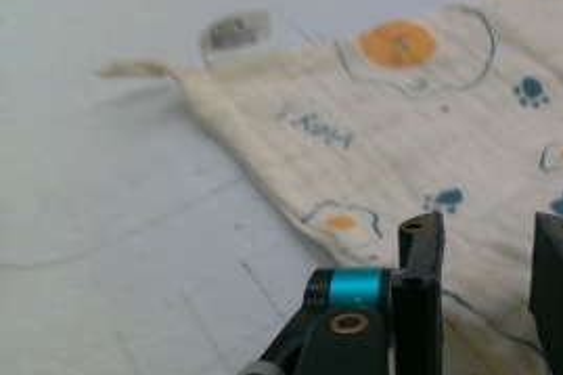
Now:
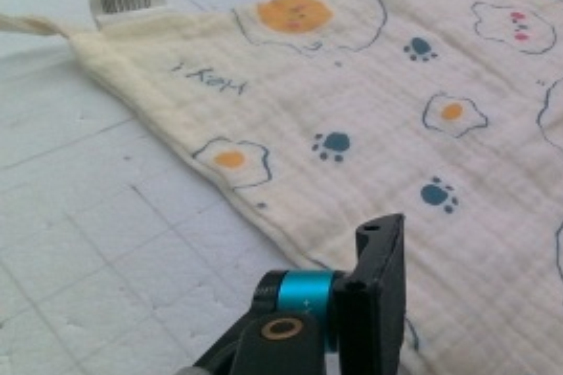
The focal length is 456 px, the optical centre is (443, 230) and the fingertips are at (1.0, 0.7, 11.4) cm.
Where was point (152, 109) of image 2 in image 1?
[261, 166]
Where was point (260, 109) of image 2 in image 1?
[368, 168]
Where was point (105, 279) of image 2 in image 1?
out of view
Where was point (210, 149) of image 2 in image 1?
[319, 215]
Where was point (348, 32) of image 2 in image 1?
[454, 67]
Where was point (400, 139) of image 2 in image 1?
[512, 202]
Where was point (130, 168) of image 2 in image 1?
[242, 240]
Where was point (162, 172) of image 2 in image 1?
[272, 247]
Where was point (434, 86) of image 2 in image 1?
[546, 140]
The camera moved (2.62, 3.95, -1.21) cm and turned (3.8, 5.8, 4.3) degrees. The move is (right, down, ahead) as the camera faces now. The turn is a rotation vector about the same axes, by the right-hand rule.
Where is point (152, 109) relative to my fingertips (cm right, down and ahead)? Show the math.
Same point in image 1: (261, 166)
Lens distortion: small
With the camera's turn undone = (261, 166) rotated by (-3.8, -5.8, -4.3) degrees = (203, 210)
Disparity in y = 210 - 109 = 101 px
Pixels from centre = 210 - 230 = -20 px
Depth = (focal length * move down - pixels from centre * move ahead) / disparity = (456 * 3.95 - (-20) * (-1.21)) / 101 = (1801.2 - 24.2) / 101 = 1777 / 101 = 17.6 cm
Right of the camera ~ -11.4 cm
Down from the camera ~ -4.7 cm
Offset = (right, down, depth) - fingertips = (-11.4, -4.7, 17.6) - (1.0, 0.7, 11.4) = (-12.4, -5.4, 6.2) cm
Would closing now pinch that exact spot? no
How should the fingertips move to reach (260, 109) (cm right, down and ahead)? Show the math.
Same point in image 1: (368, 168)
Lens distortion: small
With the camera's turn undone = (368, 168) rotated by (-3.8, -5.8, -4.3) degrees = (317, 205)
Disparity in y = 205 - 109 = 96 px
Pixels from centre = 205 - 230 = -25 px
Depth = (focal length * move down - pixels from centre * move ahead) / disparity = (456 * 3.95 - (-25) * (-1.21)) / 96 = (1801.2 - 30.25) / 96 = 1770.95 / 96 = 18.4 cm
Right of the camera = (x - centre x) * depth / focal length = (260 - 443) * 18.4 / 456 = -7.4 cm
Down from the camera = (y - centre y) * depth / focal length = (109 - 230) * 18.4 / 456 = -4.9 cm
Offset = (right, down, depth) - fingertips = (-7.4, -4.9, 18.4) - (1.0, 0.7, 11.4) = (-8.4, -5.6, 7.0) cm
Would closing now pinch that exact spot? no
